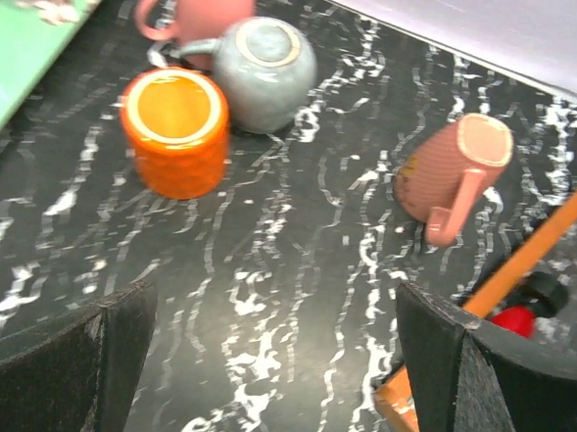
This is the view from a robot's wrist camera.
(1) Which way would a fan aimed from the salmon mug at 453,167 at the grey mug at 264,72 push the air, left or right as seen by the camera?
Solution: Left.
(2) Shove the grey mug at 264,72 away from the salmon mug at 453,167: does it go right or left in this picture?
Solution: Left.
